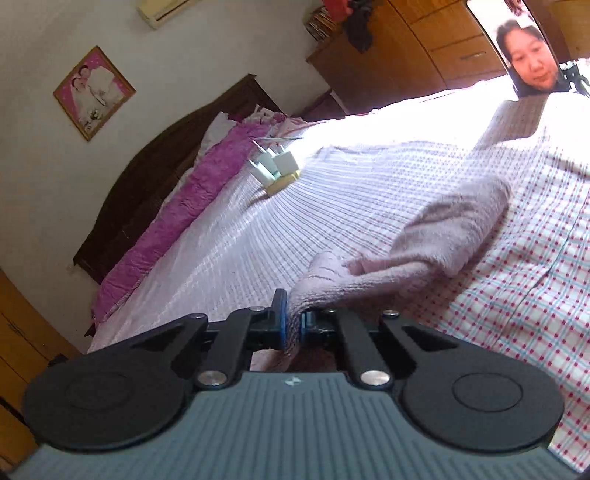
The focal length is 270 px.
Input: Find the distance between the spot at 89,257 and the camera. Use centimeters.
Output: 186.7
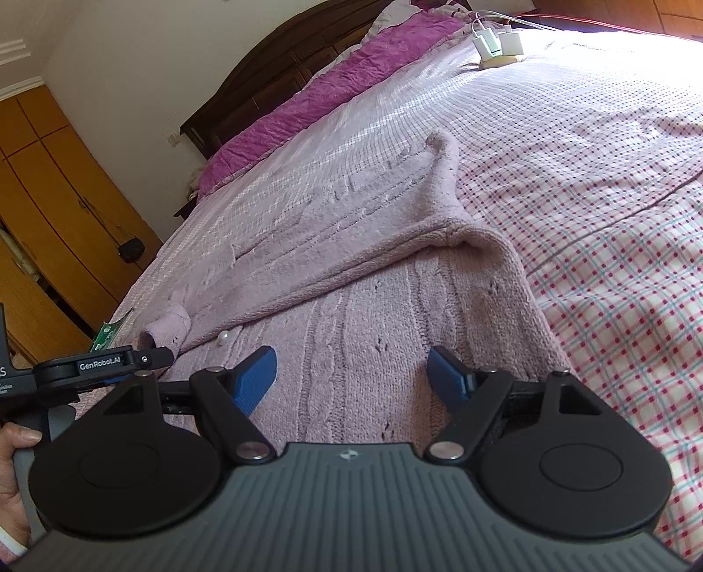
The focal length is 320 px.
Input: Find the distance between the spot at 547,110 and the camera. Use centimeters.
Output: 25.6
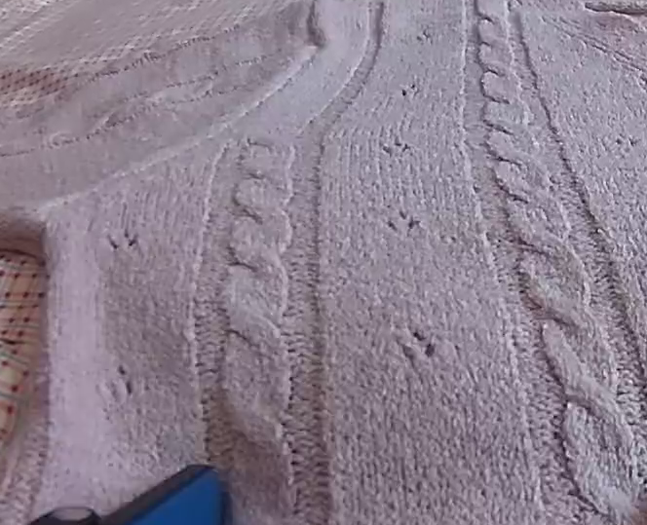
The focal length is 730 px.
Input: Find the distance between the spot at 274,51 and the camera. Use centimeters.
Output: 33.1
